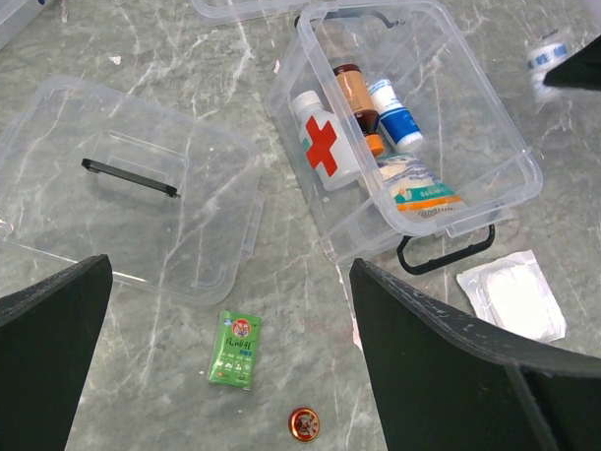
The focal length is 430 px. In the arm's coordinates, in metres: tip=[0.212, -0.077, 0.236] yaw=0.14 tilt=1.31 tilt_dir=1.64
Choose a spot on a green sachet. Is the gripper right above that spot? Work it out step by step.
Green sachet: at (235, 348)
Where the gripper would land: (165, 343)
Gap right in the picture ≈ 0.055 m
Gap up in the picture ≈ -0.003 m
Picture right, in the arm's axes = (cos(yaw), sin(yaw)) = (cos(0.14), sin(0.14)) = (0.990, 0.140)
Picture up, in the arm's axes = (-sin(yaw), cos(yaw)) = (-0.140, 0.990)
Move = gap right × picture right + gap up × picture up = 0.055 × (0.990, 0.140) + (-0.003) × (-0.140, 0.990) = (0.055, 0.005) m
New position = tip + move = (0.212, -0.077) + (0.055, 0.005) = (0.267, -0.072) m
Length of the move = √(0.055² + 0.005²) = 0.055 m
Lined up (within 0.02 m)? 0.055 ≥ 0.02, so no
